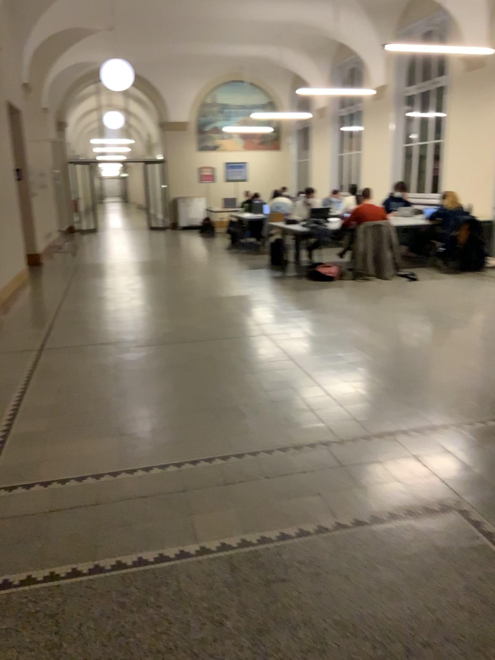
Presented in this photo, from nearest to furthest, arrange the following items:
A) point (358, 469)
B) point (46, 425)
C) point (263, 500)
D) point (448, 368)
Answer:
point (263, 500)
point (358, 469)
point (46, 425)
point (448, 368)

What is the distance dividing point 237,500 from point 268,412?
1003 mm

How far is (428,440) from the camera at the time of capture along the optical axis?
3043mm

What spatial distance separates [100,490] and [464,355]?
10.2 feet

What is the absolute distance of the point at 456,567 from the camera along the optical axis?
2.06m

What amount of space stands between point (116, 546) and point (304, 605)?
31.0 inches

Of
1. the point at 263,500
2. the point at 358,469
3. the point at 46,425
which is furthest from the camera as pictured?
the point at 46,425

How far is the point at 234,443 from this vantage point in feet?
10.1

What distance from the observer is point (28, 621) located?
1.84m

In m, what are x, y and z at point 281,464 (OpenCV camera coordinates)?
(0.18, 0.73, 2.84)

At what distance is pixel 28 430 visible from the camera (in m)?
3.26

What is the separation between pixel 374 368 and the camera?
422cm

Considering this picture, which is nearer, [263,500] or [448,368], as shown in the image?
[263,500]

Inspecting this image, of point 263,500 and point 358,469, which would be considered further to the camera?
point 358,469

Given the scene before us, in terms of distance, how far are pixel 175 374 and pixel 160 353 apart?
537 mm

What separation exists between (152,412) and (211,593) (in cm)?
164

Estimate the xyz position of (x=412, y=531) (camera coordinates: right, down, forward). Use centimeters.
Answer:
(69, 86, 228)

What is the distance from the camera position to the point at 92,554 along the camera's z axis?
84.8 inches

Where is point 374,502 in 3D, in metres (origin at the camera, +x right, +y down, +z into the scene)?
(0.57, 0.81, 2.48)

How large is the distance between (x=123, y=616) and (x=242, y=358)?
2776 millimetres

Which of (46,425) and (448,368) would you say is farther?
(448,368)

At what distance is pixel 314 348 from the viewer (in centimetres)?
474

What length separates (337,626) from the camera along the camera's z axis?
5.88 feet
